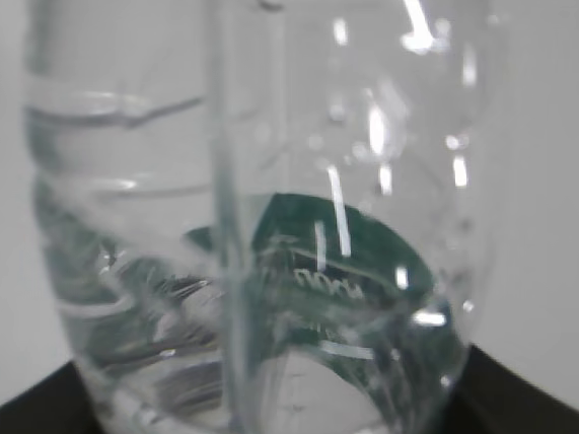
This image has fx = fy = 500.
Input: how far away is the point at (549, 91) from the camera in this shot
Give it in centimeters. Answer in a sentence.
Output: In this image, the depth of the point at (549, 91) is roughly 26.8 cm.
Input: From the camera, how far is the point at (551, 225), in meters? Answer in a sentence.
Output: From the viewpoint of this photo, the point at (551, 225) is 0.265 m away.
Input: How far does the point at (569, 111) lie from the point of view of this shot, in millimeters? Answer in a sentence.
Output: The point at (569, 111) is at a depth of 261 mm.
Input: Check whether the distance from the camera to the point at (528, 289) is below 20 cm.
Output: Nope
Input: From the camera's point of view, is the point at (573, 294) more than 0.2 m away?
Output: Yep
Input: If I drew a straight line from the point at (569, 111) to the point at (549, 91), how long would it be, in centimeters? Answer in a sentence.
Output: The Euclidean distance from the point at (569, 111) to the point at (549, 91) measures 1.5 cm.
